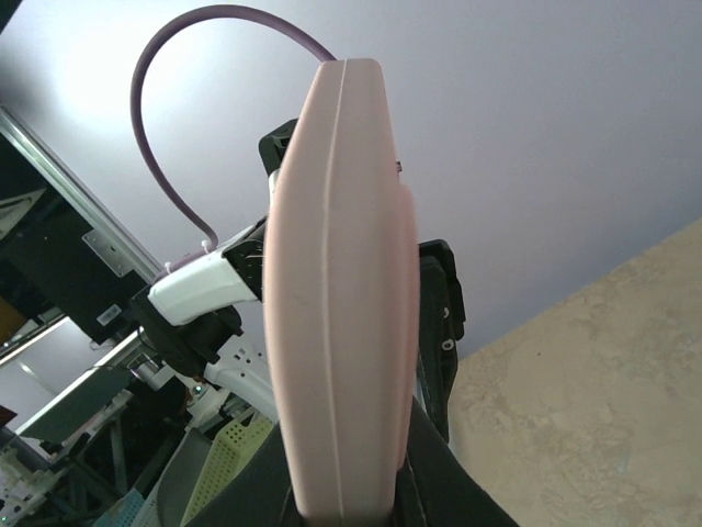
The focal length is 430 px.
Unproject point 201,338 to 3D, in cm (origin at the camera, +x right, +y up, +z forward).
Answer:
(-17.9, -9.2, 51.0)

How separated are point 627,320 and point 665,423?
17.9 cm

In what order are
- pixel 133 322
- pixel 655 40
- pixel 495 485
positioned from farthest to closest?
pixel 133 322, pixel 655 40, pixel 495 485

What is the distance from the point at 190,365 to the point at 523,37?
0.652 meters

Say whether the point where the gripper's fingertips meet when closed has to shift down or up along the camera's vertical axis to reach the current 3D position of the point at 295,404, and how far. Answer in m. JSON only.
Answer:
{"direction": "up", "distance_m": 0.016}

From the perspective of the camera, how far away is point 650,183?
0.686 metres

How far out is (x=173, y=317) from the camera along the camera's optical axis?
0.485 metres

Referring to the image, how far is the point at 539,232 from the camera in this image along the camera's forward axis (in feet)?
2.409

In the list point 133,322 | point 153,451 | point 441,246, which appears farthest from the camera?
point 153,451

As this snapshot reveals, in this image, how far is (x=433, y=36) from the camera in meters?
0.648

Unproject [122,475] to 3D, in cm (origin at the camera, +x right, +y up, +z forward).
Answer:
(-166.6, -156.1, 309.0)

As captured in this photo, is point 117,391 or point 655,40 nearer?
point 655,40

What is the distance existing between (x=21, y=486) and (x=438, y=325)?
3.321 metres

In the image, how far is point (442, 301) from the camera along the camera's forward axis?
0.216 meters

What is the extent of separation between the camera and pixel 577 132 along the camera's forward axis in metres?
0.673

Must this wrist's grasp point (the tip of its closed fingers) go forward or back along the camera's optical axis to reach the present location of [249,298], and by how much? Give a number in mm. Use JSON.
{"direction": "forward", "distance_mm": 293}

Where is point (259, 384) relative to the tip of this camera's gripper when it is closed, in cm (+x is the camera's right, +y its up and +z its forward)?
(-11.0, -11.4, 41.7)

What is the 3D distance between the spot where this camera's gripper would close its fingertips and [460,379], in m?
0.691

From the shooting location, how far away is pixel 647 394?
1.571ft

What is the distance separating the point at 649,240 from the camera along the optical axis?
714 millimetres

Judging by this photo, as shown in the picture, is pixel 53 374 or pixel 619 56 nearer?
pixel 619 56

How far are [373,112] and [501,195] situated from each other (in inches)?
27.76

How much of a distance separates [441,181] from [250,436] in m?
0.775

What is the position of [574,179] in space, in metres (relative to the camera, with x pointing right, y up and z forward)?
(0.365, 0.134, 0.698)

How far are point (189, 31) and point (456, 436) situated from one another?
751 mm

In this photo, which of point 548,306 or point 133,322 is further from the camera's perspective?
point 133,322

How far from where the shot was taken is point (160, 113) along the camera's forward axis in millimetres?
730
